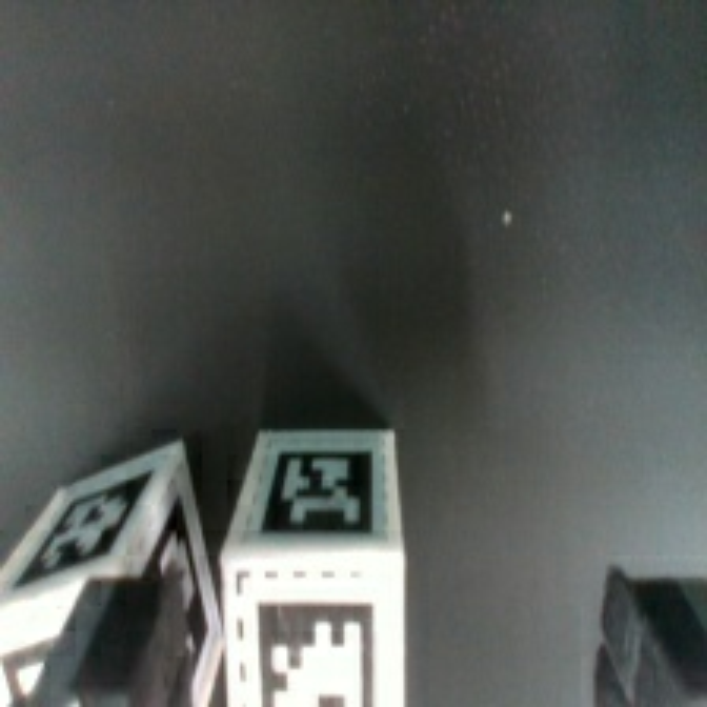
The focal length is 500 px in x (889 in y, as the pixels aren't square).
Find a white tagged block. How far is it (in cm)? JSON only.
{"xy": [314, 557], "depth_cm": 8.2}
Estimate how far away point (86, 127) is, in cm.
10.2
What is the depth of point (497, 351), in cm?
10.8
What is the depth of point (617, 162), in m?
0.101
